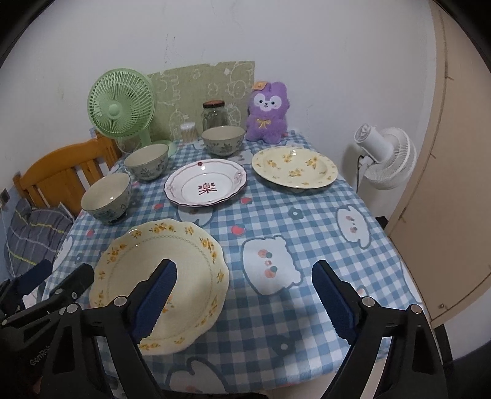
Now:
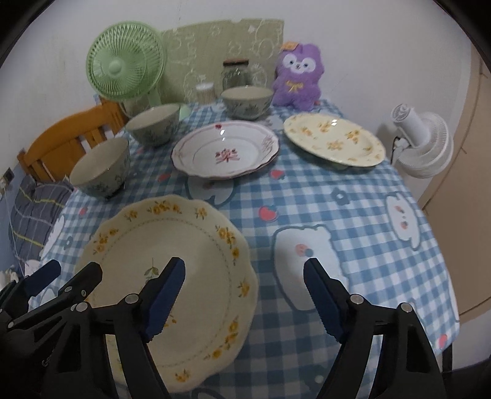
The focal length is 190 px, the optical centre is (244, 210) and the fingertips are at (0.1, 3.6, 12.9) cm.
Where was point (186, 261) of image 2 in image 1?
[176, 262]
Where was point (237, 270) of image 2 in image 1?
[215, 266]
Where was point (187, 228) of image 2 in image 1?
[179, 241]
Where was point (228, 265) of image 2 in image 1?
[209, 264]
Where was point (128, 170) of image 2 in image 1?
[129, 200]
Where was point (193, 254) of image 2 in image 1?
[184, 259]
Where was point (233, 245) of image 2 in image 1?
[212, 250]
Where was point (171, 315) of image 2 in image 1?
[168, 302]
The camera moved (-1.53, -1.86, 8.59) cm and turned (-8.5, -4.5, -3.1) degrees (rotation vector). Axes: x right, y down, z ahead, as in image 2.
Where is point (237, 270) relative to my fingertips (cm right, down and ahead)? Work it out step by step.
Match in image 1: (215, 266)
Lens distortion: small
Corrected for the turn = (215, 266) rotated by (8.5, 4.5, 3.1) degrees = (229, 235)
Disparity in y = 235 - 270 = -35 px
Pixels from centre = 235 - 210 = 25 px
Depth = (focal length · move down - pixels from centre · move ahead) / disparity = (190 · (-1.86) - 25 · 8.59) / (-35) = (-353.4 - 214.75) / (-35) = -568.15 / (-35) = 16.2 cm
Right of the camera ≈ -0.6 cm
Down from the camera ≈ 5.3 cm
From the fingertips = (right, down, depth) - fingertips = (-0.6, 5.3, 16.2) - (0.1, 3.6, 12.9) = (-0.7, 1.7, 3.3) cm
Between the fingers? no
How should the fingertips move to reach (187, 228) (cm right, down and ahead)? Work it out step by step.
Match in image 1: (179, 241)
Lens distortion: too large to triangulate
Depth ≈ 20.9 cm
Right of the camera ≈ -6.5 cm
Down from the camera ≈ 2.0 cm
From the fingertips = (right, down, depth) - fingertips = (-6.5, 2.0, 20.9) - (0.1, 3.6, 12.9) = (-6.6, -1.6, 8.0) cm
Between the fingers? no
